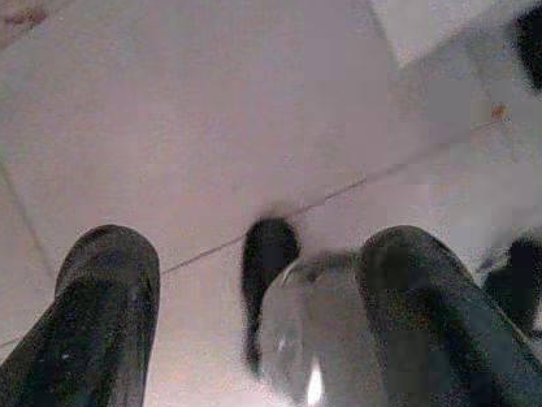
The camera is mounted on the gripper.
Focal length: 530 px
[INFO] the spot at x=308, y=47 distance from viewpoint: 0.62 m
[INFO] the spot at x=276, y=154 camera range: 0.63 m
[INFO] camera depth of the spot at x=169, y=57: 0.62 m
[INFO] distance camera to the spot at x=70, y=268: 0.08 m
[INFO] depth of the spot at x=293, y=131: 0.63 m
